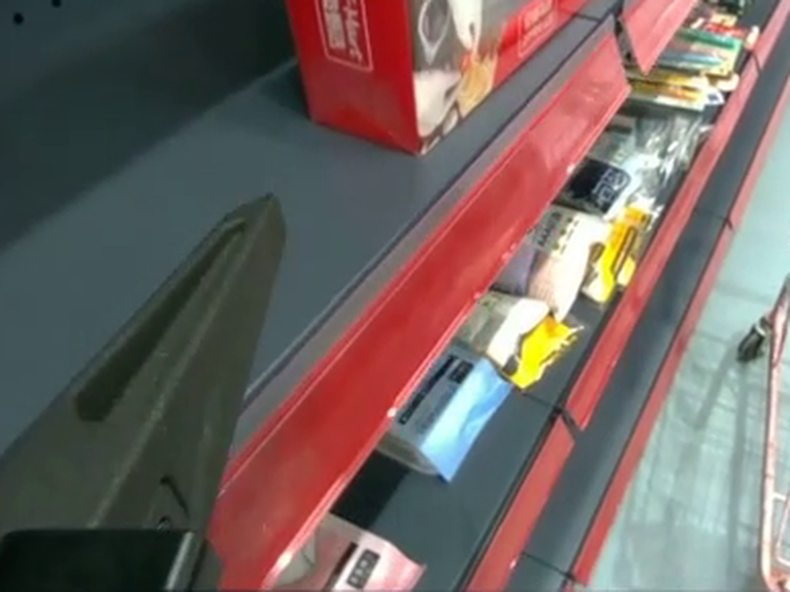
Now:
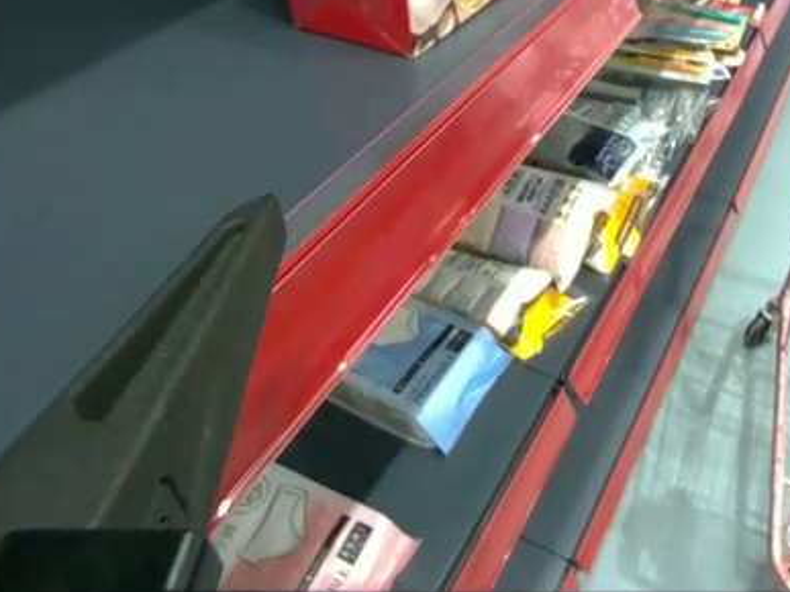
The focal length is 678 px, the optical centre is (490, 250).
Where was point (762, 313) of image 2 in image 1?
[755, 328]
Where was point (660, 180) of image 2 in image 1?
[654, 211]
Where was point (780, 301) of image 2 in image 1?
[773, 317]
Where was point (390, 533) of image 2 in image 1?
[396, 560]
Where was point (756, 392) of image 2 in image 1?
[749, 406]
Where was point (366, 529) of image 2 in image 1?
[373, 556]
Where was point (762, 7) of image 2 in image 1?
[756, 29]
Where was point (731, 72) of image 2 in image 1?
[725, 97]
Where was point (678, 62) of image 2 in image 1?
[673, 88]
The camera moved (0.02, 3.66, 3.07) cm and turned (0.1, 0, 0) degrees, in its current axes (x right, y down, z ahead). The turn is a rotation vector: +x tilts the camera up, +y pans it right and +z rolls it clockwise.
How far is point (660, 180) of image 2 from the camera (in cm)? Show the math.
In image 1: (654, 211)
Lens distortion: small
Without the rotation = (654, 211) rotated by (-0.1, 0, 0) degrees = (654, 212)
Shift in y = 212 - 180 = 32 px
Pixels from centre = 212 - 250 = -38 px
Depth = (focal length * move down - pixels from centre * move ahead) / shift = (678 * 3.66 - (-38) * 3.07) / 32 = (2481.48 - (-116.66)) / 32 = 2598.14 / 32 = 81.2 cm
